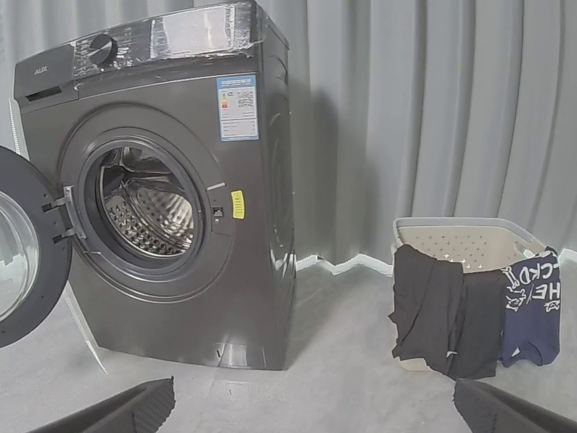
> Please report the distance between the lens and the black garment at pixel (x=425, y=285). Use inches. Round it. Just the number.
23
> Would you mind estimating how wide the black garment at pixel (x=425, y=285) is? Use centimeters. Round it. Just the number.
14
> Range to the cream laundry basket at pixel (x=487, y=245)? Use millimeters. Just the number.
834
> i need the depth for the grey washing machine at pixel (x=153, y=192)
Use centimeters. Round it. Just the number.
90
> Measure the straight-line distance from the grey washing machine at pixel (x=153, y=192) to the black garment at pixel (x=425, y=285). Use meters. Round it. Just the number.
0.83
